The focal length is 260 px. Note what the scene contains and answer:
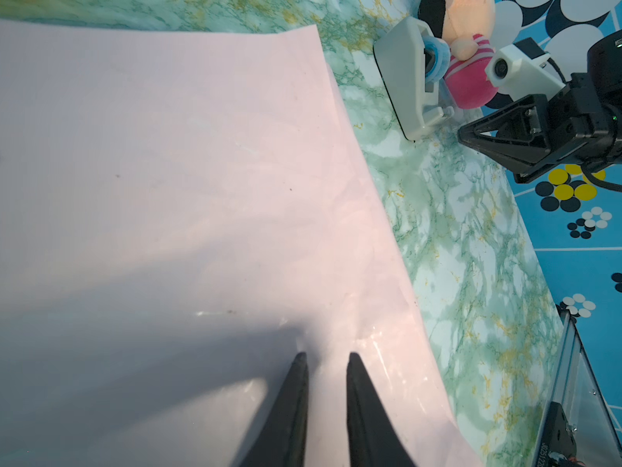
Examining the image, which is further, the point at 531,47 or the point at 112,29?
the point at 531,47

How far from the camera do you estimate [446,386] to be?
256 millimetres

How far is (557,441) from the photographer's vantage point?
34.3 centimetres

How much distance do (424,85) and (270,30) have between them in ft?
0.558

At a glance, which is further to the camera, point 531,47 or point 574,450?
point 574,450

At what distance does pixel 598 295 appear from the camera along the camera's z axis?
1.534ft

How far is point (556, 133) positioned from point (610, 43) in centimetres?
12.7

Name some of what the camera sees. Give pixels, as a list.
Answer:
- pink sheet (138, 181)

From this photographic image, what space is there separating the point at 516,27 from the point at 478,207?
33.3 centimetres

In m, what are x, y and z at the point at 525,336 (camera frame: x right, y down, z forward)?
(0.314, 0.141, 0.373)

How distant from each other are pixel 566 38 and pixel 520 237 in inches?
12.34

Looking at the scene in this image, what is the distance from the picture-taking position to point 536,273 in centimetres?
45.1

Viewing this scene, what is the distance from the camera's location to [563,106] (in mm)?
225

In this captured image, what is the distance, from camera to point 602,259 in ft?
1.464

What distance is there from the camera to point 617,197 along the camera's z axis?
0.405 m

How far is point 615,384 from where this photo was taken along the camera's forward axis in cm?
49.2

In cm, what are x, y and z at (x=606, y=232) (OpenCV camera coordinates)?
(52.2, -0.1, 43.0)

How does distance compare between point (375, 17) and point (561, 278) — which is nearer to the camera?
point (375, 17)
